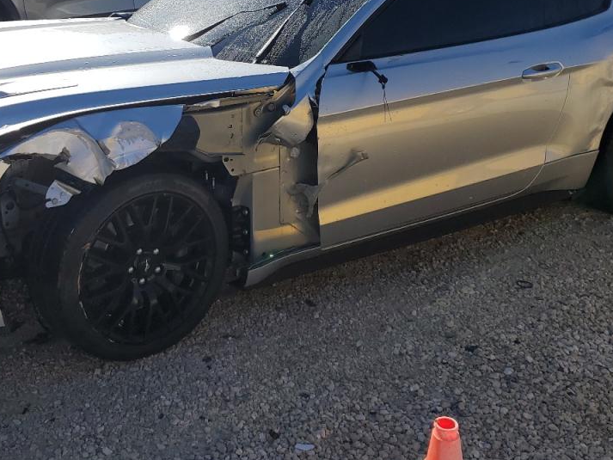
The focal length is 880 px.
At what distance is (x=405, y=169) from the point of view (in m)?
3.98

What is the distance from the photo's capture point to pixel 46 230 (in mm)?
3188

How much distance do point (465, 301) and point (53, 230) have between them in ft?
6.53

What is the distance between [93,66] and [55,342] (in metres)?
1.17

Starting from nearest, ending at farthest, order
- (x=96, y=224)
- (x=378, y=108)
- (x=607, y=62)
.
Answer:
(x=96, y=224)
(x=378, y=108)
(x=607, y=62)

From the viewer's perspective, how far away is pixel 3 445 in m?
3.06

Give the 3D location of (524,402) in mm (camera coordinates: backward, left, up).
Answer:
(-3443, -813, -643)

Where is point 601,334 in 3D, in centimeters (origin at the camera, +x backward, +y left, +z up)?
(-398, -127, -44)

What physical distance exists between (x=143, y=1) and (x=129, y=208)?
5.81m

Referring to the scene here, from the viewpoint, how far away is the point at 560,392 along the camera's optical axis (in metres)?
3.53

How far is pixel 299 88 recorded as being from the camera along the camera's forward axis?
357 cm

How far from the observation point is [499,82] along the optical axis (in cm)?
422

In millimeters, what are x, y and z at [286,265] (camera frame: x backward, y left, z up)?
(-3788, 86, -149)

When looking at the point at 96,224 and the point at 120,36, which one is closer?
the point at 96,224

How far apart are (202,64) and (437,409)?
166cm

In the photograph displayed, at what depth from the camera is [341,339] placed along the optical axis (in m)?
3.84

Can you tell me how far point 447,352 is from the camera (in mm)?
3770

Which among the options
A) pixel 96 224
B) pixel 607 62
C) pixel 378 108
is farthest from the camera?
pixel 607 62

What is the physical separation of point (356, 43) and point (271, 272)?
3.44 ft

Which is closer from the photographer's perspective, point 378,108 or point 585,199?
point 378,108

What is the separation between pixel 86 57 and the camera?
12.0 ft

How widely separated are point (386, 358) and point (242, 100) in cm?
121

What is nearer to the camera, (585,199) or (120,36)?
(120,36)
